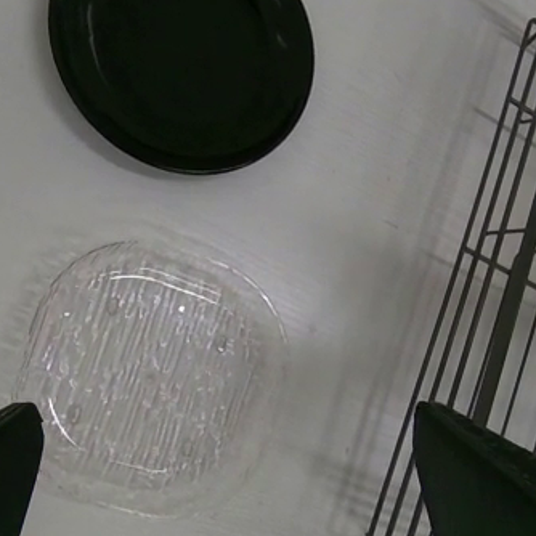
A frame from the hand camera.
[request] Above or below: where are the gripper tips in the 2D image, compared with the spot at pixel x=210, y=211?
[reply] below
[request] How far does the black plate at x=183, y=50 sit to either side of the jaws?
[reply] 1.1 inches to the left
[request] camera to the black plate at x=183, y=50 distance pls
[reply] about 13.8 inches
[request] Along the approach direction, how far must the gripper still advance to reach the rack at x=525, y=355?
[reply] about 7.3 inches
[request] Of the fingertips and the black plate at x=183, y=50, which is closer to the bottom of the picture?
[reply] the fingertips
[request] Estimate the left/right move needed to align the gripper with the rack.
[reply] 7.8 inches to the right
